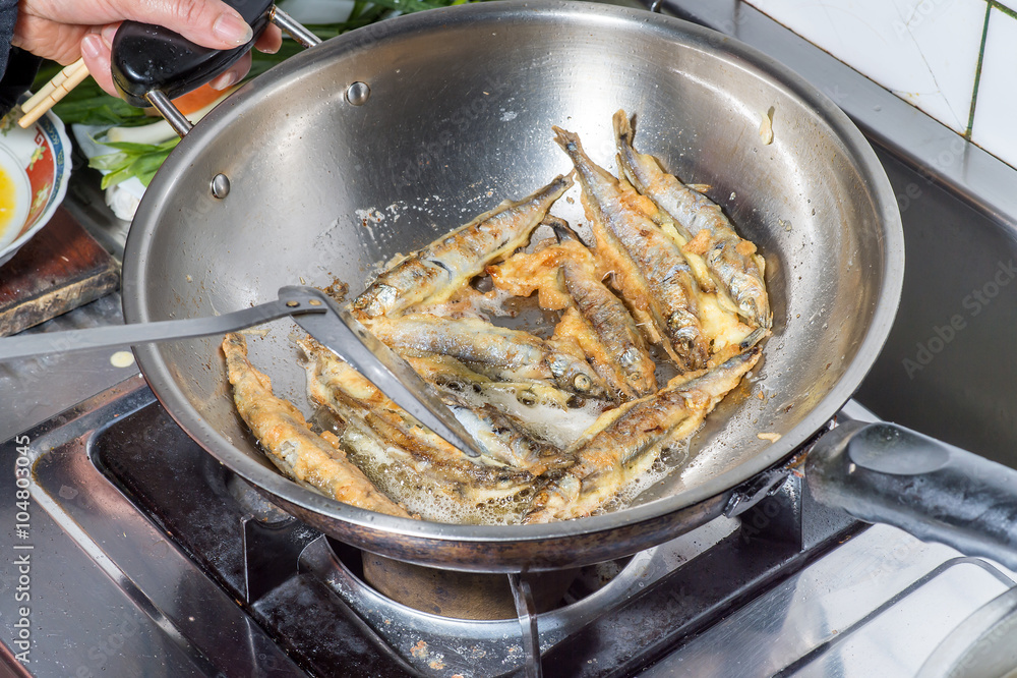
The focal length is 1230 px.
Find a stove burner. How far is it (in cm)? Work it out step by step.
Location: (460, 589)
Opposite edges: (364, 579), (561, 598)
Apparent size = √((561 - 364)² + (598 - 579)²) = 198 px
Physical size ≈ 9.6 cm
Depth = focal length × physical size / apparent size = 1230 × 9.6 / 198 = 59.6 cm
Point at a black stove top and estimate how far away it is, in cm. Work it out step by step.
Location: (351, 639)
Opposite edges: (40, 468), (845, 535)
Apparent size = √((845 - 40)² + (535 - 468)²) = 808 px
Physical size ≈ 39.2 cm
Depth = focal length × physical size / apparent size = 1230 × 39.2 / 808 = 59.7 cm
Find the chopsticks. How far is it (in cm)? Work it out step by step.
Location: (53, 93)
Opposite edges: (17, 123), (83, 64)
Apparent size = √((83 - 17)² + (123 - 64)²) = 89 px
Physical size ≈ 5.4 cm
Depth = focal length × physical size / apparent size = 1230 × 5.4 / 89 = 74.6 cm
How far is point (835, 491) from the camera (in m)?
0.450
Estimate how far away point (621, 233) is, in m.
0.719
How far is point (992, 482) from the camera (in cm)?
42.6
